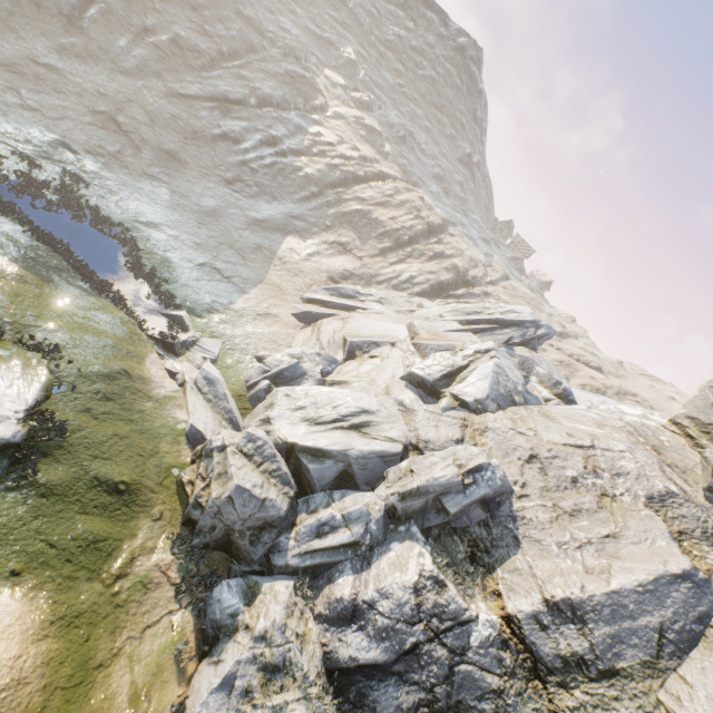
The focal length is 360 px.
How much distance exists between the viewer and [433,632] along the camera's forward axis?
30.9ft

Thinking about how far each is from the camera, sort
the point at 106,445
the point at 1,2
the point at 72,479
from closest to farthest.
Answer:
1. the point at 72,479
2. the point at 106,445
3. the point at 1,2

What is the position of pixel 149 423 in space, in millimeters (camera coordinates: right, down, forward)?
(-7015, 2288, 12102)

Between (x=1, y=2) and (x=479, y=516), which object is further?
(x=1, y=2)

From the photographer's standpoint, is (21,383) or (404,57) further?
(404,57)

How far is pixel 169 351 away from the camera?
632 inches

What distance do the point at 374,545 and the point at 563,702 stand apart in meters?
5.69

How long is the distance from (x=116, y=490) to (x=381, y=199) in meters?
38.2

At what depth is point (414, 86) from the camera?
3029 inches

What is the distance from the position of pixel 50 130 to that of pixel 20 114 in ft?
4.45

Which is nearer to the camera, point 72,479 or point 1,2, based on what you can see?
point 72,479

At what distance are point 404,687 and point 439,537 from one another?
392 cm

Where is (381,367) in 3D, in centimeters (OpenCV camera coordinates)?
(139, 59, 1975)

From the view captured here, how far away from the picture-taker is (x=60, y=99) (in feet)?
73.2

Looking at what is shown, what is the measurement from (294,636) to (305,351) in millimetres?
13587

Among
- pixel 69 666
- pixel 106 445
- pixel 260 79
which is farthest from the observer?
pixel 260 79

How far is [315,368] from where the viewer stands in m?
19.4

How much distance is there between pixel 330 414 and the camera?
1458cm

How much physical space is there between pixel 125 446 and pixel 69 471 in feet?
5.68

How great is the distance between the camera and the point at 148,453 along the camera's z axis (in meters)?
11.3

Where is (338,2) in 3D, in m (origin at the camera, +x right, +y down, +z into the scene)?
(-3.37, -64.93, 65.44)

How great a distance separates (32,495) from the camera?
325 inches

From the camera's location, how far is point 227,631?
29.2 ft
